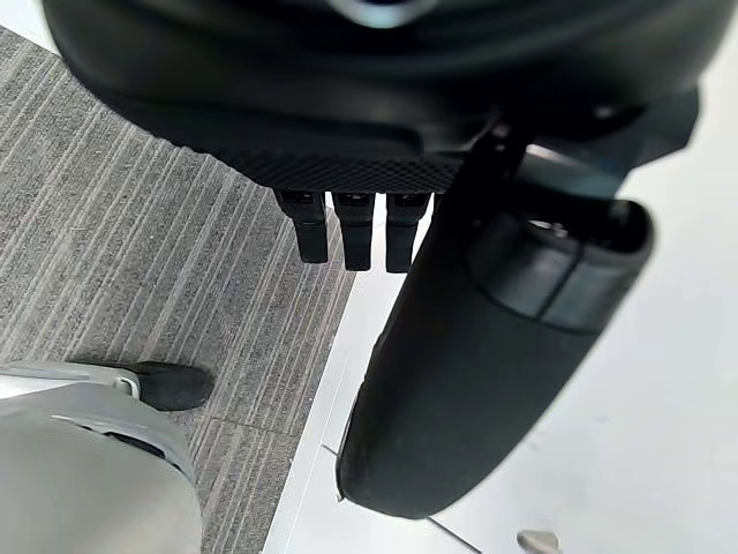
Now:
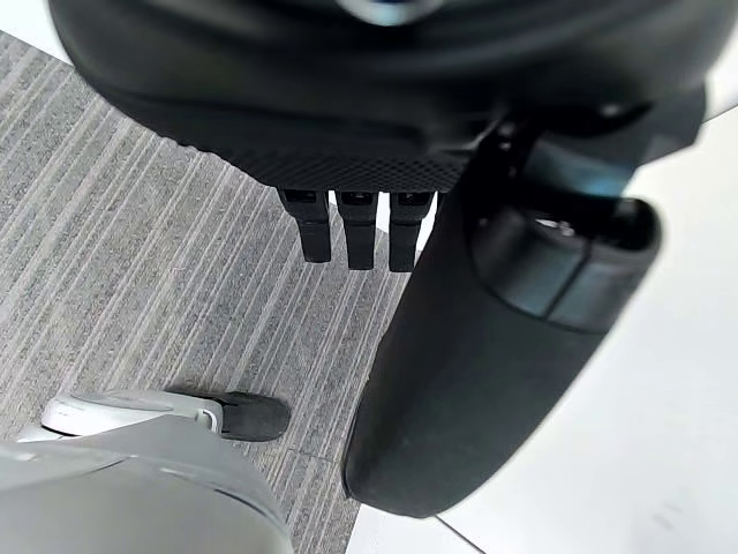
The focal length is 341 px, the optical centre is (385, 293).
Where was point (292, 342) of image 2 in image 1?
[213, 309]
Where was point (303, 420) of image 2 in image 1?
[228, 389]
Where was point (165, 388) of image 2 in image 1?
[67, 358]
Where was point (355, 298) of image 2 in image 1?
[283, 265]
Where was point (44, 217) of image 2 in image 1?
out of view
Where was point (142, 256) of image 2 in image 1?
[33, 214]
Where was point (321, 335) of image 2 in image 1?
[245, 302]
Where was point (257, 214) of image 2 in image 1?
[169, 171]
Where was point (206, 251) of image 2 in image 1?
[110, 210]
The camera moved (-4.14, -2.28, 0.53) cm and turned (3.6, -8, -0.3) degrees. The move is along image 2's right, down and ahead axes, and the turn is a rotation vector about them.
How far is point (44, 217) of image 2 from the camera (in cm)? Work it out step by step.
In image 1: out of view, so can't triangulate
Estimated depth ≈ 49.0 cm
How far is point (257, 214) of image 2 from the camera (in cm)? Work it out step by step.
In image 1: (169, 171)
Lens distortion: small
Without the rotation = (169, 171) rotated by (-3.6, 8, 0.3) degrees = (235, 202)
Disparity in x = 235 - 257 = -22 px
Pixels from centre = 235 - 385 = -150 px
Depth = (focal length · move right - pixels from centre · move ahead) / disparity = (341 · (-4.14) - (-150) · 0.53) / (-22) = (-1411.74 - (-79.5)) / (-22) = -1332.24 / (-22) = 60.6 cm
